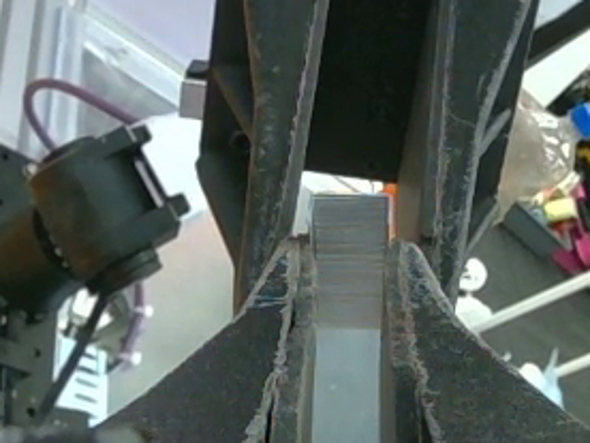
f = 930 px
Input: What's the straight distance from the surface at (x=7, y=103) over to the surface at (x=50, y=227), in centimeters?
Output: Approx. 19.6 cm
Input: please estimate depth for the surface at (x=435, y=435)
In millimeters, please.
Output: Approx. 74 mm
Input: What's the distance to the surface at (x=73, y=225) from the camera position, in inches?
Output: Approx. 21.1 in
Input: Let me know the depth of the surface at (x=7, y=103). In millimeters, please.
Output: Approx. 705 mm
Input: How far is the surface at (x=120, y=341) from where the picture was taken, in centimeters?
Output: Approx. 67.3 cm
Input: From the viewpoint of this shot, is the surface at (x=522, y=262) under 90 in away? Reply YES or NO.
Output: NO
